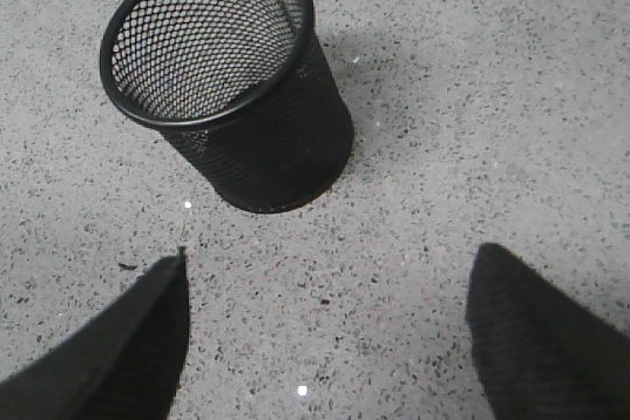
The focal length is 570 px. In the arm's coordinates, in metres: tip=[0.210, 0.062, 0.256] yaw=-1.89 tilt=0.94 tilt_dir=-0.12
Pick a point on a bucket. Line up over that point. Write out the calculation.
Bucket: at (232, 85)
Going straight down, the gripper lands at: (425, 390)
Gap right in the image: about -0.084 m
Gap up in the image: about 0.155 m
Image right, in the arm's axes = (cos(yaw), sin(yaw)) = (cos(-1.89), sin(-1.89)) = (-0.314, -0.949)
Image up, in the arm's axes = (-sin(yaw), cos(yaw)) = (0.949, -0.314)
Move = gap right * image right + gap up * image up = -0.084 * (-0.314, -0.949) + 0.155 * (0.949, -0.314) = (0.173, 0.031) m
New position = tip + move = (0.210, 0.062) + (0.173, 0.031) = (0.383, 0.093) m
Length of the move = sqrt(0.173^2 + 0.031^2) = 0.176 m
Already lined up (within 0.02 m)? 0.176 >= 0.02, so no
